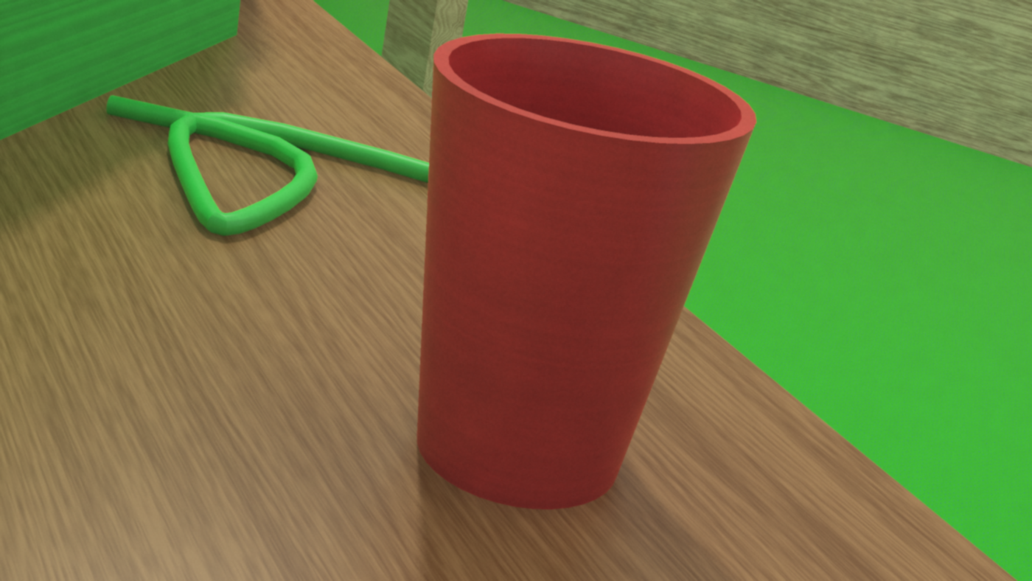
Does the gap between the lens and the spot at pixel [144, 23] exceed 1000 millimetres?
a. No
b. Yes
a. No
Can you tell me whether the spot at pixel [554, 369] or the spot at pixel [329, 144] is closer to the camera?
a. the spot at pixel [329, 144]
b. the spot at pixel [554, 369]
b. the spot at pixel [554, 369]
From the camera, how far is the cup located at [559, 254]?
a. 480 millimetres
b. 270 millimetres
c. 853 millimetres
b. 270 millimetres
please estimate depth for the spot at pixel [578, 383]
a. 187 millimetres
b. 286 millimetres
b. 286 millimetres
The spot at pixel [881, 203] is how far from the camera?
a. 28363 millimetres
b. 3041 millimetres
c. 13474 millimetres
d. 6401 millimetres
b. 3041 millimetres
Depth check: is the spot at pixel [709, 249] in front of the spot at pixel [827, 183] from the camera's point of view?
a. No
b. Yes
b. Yes
